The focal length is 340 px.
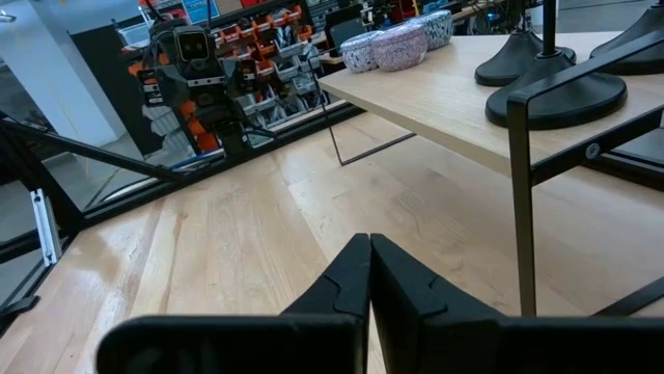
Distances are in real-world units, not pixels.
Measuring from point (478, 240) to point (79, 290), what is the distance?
1.770 ft

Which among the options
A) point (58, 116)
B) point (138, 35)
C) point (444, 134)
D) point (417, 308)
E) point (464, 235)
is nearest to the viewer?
point (417, 308)

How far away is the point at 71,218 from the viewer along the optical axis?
2.205ft

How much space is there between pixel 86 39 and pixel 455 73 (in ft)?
15.464

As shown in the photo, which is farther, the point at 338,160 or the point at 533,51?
the point at 338,160

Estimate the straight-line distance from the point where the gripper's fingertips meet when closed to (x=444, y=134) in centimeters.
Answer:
12.7

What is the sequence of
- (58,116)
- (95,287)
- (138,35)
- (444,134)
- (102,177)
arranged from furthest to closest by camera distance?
1. (58,116)
2. (102,177)
3. (138,35)
4. (95,287)
5. (444,134)

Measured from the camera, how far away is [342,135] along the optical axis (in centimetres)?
69.5

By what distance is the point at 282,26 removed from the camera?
7.547 ft

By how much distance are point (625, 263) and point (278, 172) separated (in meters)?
0.506

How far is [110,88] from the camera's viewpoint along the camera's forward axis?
3782 mm

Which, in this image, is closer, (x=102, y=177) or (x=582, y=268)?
(x=582, y=268)

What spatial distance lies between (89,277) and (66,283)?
0.041 metres

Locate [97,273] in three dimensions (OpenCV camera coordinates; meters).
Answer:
(-0.363, 0.128, 0.506)

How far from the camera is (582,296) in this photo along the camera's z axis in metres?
0.244

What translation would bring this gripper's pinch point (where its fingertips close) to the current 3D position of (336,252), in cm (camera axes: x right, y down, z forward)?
(-0.9, 5.2, 26.6)

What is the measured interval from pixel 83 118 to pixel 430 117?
206.12 inches

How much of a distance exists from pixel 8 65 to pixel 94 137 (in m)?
1.100

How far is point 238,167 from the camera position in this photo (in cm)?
73.1

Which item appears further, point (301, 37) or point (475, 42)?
point (301, 37)

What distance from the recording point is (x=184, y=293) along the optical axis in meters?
0.397

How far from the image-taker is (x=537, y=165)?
0.496 feet

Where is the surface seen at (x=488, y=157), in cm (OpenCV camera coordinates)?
(7.9, -1.7, 17.3)

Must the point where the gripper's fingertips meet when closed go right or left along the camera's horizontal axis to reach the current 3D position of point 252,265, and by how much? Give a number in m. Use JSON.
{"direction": "left", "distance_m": 0.111}

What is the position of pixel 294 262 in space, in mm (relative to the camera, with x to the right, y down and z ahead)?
(-48, 84, 385)

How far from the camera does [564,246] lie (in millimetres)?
286

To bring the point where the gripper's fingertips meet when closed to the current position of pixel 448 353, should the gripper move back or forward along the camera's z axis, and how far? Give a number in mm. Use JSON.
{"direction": "back", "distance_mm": 62}
